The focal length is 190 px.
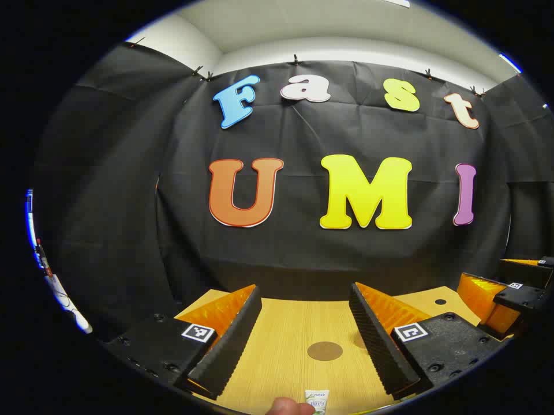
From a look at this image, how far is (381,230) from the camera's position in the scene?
0.548 meters

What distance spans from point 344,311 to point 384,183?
523 millimetres

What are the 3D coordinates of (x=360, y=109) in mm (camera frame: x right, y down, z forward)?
(323, -472, 597)

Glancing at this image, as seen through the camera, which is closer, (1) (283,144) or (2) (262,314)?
(2) (262,314)

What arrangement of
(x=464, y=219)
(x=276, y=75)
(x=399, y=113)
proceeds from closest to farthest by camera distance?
(x=464, y=219), (x=399, y=113), (x=276, y=75)

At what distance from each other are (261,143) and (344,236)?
1.663 ft

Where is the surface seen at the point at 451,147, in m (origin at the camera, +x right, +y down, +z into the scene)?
(0.741, -0.316, 0.475)

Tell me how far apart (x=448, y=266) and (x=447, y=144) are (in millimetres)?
614

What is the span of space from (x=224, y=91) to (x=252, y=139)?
0.404m

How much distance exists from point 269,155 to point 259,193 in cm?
16.7

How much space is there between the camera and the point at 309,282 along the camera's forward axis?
0.575 metres

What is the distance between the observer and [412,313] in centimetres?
6.9

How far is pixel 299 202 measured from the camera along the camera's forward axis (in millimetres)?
632

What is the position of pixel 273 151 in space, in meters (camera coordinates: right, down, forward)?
(-0.018, -0.241, 0.670)

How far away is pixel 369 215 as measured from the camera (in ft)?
1.850

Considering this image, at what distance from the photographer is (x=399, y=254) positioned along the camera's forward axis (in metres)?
0.518

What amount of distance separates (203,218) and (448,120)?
1.220m

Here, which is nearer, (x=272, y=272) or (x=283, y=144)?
(x=272, y=272)

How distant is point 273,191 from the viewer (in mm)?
652

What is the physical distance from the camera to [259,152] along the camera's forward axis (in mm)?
678

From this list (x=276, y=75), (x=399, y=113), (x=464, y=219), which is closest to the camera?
(x=464, y=219)

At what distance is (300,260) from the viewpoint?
1.949 ft

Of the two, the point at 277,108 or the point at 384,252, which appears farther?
the point at 277,108
